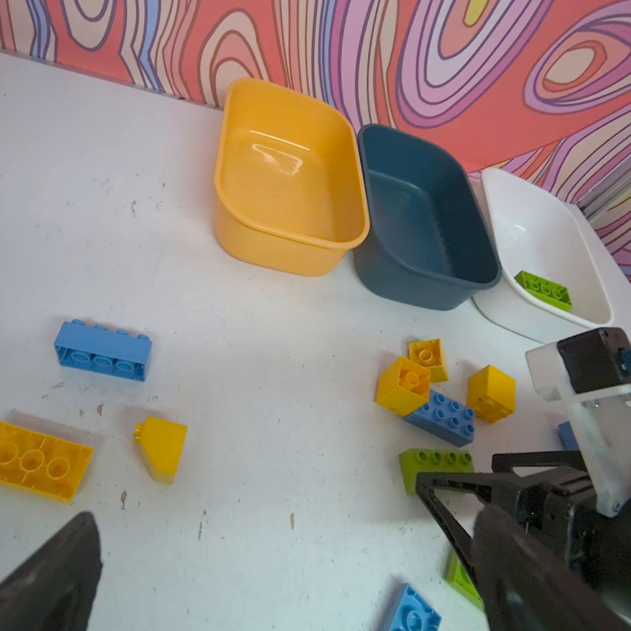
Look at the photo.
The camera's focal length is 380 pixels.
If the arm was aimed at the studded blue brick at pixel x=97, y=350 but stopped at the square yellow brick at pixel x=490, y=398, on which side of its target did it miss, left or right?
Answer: Right
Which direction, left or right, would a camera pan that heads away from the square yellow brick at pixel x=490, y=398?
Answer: Left
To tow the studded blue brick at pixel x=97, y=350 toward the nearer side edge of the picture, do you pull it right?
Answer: No
